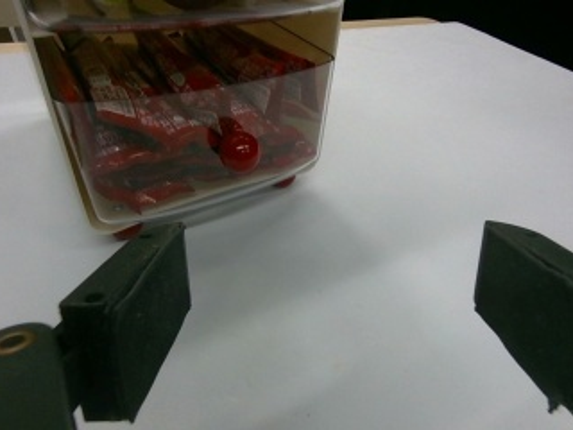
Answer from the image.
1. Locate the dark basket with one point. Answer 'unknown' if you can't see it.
unknown
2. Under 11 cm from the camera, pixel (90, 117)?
no
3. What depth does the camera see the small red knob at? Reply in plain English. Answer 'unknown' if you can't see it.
16.2 cm or so.
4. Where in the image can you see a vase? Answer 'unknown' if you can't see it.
unknown
